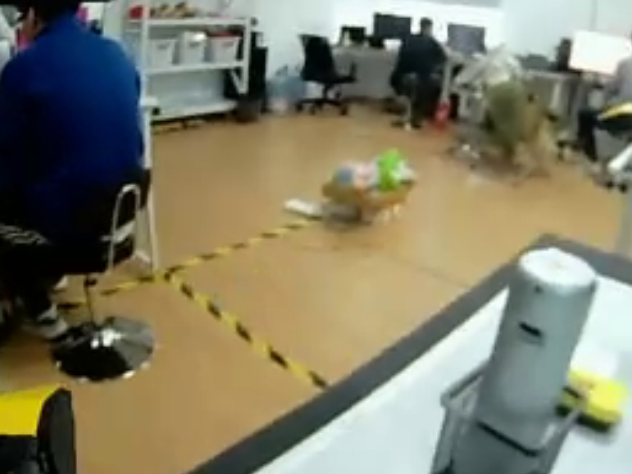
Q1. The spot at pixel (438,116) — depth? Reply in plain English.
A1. Looks like 5.23 meters.

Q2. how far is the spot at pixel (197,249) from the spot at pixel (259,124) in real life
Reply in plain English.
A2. I'd say 2.65 meters.

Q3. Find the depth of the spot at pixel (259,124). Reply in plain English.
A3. It's 4.84 meters away.

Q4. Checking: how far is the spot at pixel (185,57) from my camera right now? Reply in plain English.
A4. I'd estimate 4.52 meters.

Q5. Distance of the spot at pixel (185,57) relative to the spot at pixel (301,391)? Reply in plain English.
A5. Around 3.79 meters, point to point.

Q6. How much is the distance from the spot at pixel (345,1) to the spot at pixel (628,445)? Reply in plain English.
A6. Around 5.78 meters.

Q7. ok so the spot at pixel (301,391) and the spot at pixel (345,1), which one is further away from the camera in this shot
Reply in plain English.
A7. Probably the spot at pixel (345,1).

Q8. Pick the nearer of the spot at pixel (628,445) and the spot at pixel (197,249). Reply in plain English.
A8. That would be the spot at pixel (628,445).

